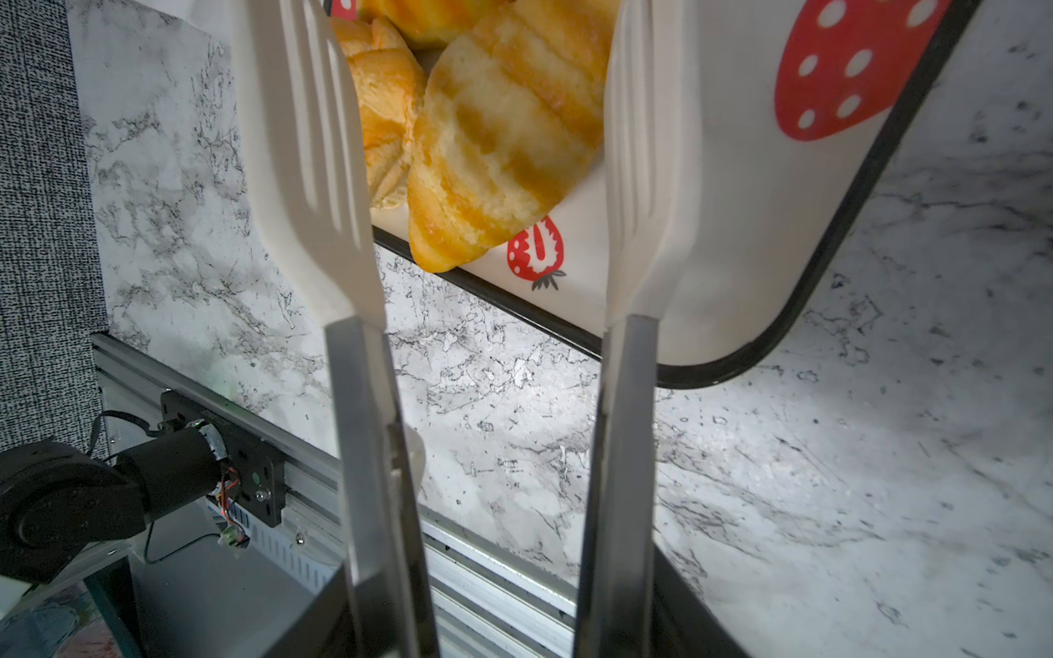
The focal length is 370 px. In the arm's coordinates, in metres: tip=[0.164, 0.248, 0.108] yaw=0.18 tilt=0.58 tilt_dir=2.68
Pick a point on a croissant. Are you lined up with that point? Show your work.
Croissant: pixel (500, 143)
Where the gripper would land: (617, 406)
Error right in the image ≈ -0.031 m
Error up in the image ≈ 0.103 m
Image right, in the arm's axes = (cos(yaw), sin(yaw)) = (cos(0.18), sin(0.18)) = (0.984, 0.179)
Image up, in the arm's axes = (-sin(yaw), cos(yaw)) = (-0.179, 0.984)
Move = error right × image right + error up × image up = -0.031 × (0.984, 0.179) + 0.103 × (-0.179, 0.984) = (-0.049, 0.096) m
Goal = tip + move = (0.164, 0.248) + (-0.049, 0.096) = (0.115, 0.344) m
Length of the move = √((-0.049)² + 0.096²) = 0.108 m
Lined up (within 0.02 m)? 0.108 ≥ 0.02, so no
